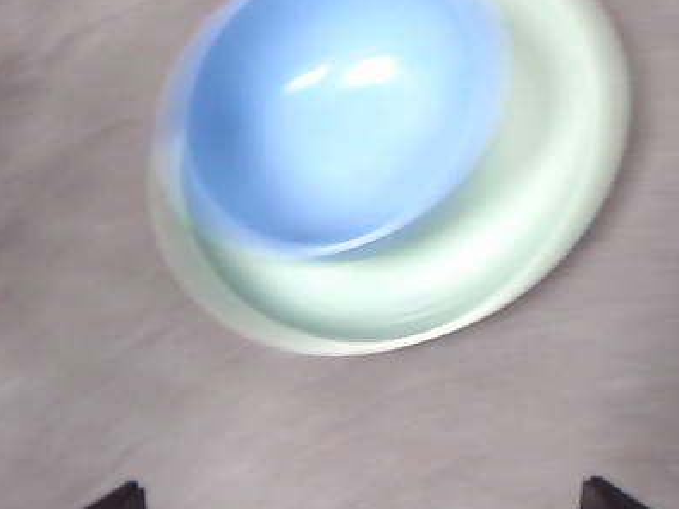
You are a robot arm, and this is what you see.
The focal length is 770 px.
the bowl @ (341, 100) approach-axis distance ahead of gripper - 0.292 meters
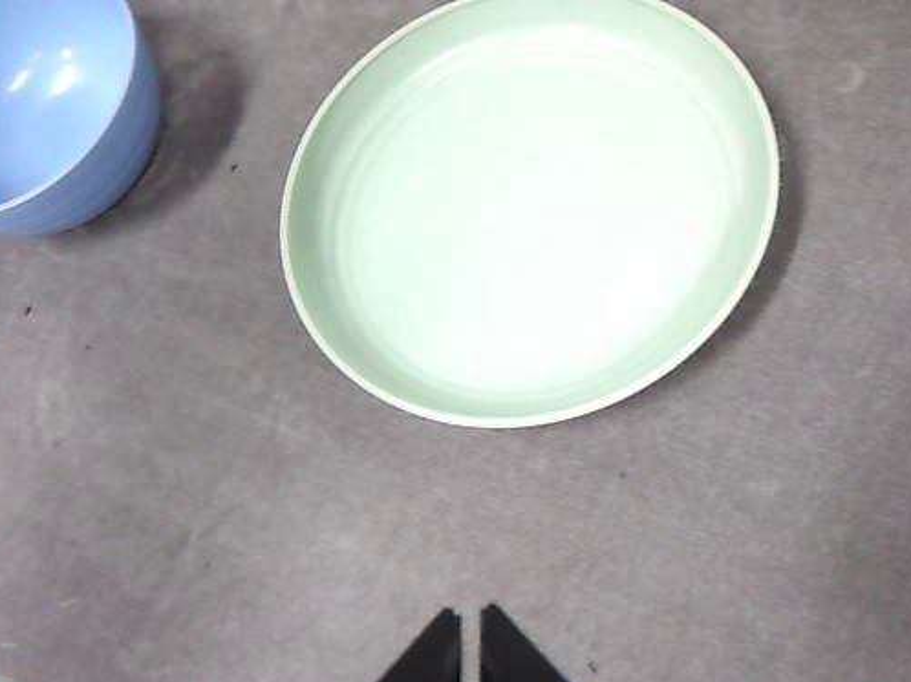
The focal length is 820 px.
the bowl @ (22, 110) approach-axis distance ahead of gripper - 0.361 meters
